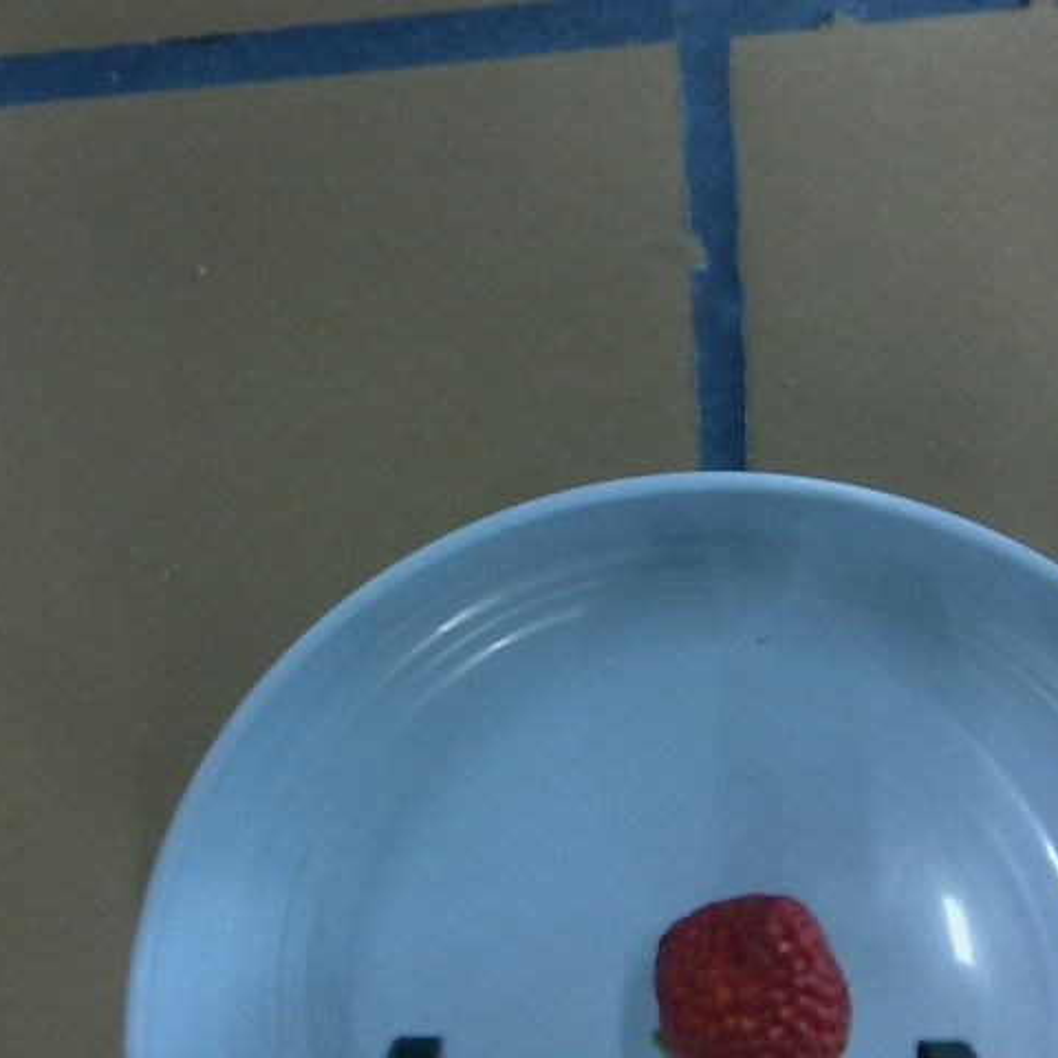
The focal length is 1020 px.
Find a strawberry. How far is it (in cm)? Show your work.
Pixel: (750, 977)
Edges: (655, 975), (843, 975)
Apparent span = 843 - 655 = 188 px
Physical span ≈ 3.3 cm
Distance from the camera = focal length * physical span / apparent span = 1020 * 3.3 / 188 = 17.9 cm
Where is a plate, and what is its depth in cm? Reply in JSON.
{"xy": [435, 728], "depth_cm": 18.4}
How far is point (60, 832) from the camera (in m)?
0.199
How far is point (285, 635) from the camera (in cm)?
19.5
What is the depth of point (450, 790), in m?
0.186
